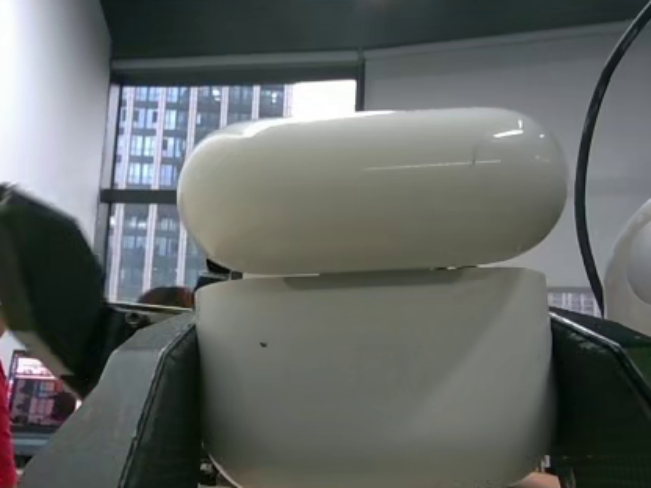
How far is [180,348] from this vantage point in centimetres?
8.6

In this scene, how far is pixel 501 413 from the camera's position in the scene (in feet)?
0.275

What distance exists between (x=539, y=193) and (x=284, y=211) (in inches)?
1.32

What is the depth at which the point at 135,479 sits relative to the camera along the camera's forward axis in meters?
0.060

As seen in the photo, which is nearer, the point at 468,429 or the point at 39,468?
the point at 39,468

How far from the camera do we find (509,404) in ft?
0.277

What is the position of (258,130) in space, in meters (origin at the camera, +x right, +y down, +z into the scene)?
(-0.009, -0.015, 0.084)

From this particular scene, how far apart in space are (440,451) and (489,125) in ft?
0.146

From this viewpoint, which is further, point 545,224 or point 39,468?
point 545,224

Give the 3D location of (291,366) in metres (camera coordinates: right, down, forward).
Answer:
(-0.005, 0.017, 0.087)

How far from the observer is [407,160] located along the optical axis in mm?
80

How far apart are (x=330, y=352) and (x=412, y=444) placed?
1.7cm

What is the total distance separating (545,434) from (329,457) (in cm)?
3.0

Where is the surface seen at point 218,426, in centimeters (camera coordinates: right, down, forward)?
(-1.6, 2.6, 8.7)

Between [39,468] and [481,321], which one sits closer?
[39,468]

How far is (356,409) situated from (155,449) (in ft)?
0.097

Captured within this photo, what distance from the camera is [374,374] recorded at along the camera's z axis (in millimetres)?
86

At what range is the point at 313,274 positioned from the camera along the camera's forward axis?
0.291 feet

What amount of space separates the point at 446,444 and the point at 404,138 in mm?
42

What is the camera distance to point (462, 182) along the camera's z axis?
3.15 inches

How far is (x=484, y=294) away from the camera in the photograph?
88 mm
